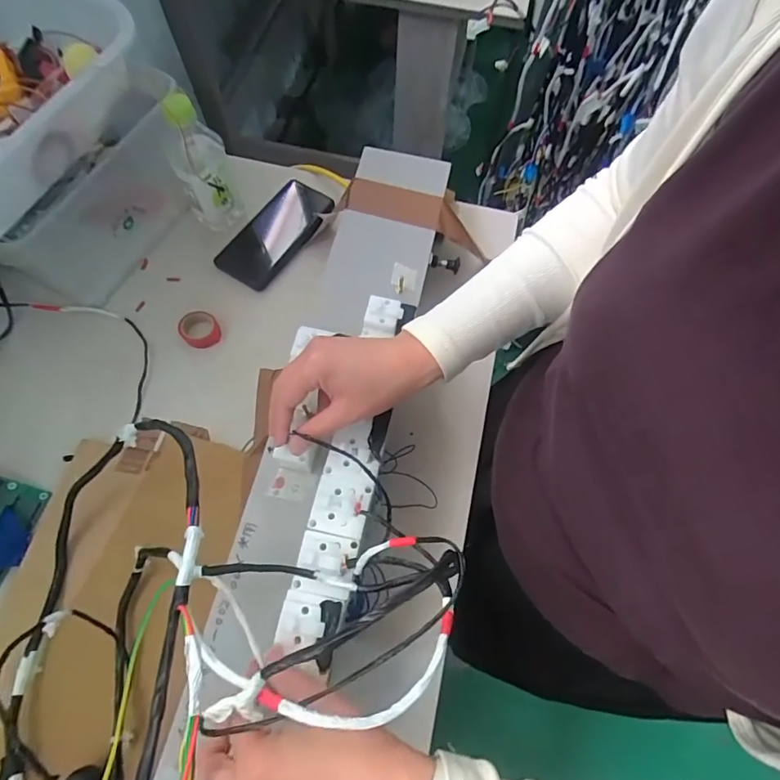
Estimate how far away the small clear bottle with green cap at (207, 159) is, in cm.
56.4
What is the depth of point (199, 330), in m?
0.558
